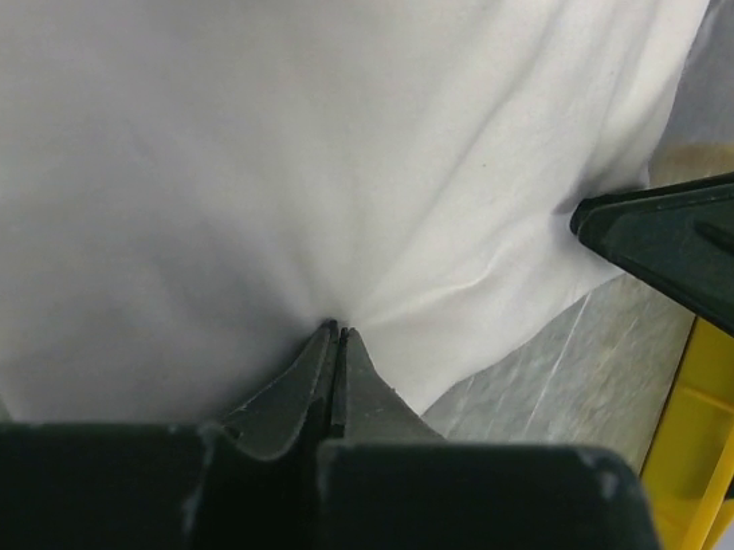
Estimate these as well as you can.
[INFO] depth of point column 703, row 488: 43 centimetres
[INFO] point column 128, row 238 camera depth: 11 centimetres
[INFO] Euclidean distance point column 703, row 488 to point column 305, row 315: 44 centimetres
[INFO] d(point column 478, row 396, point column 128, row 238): 17 centimetres
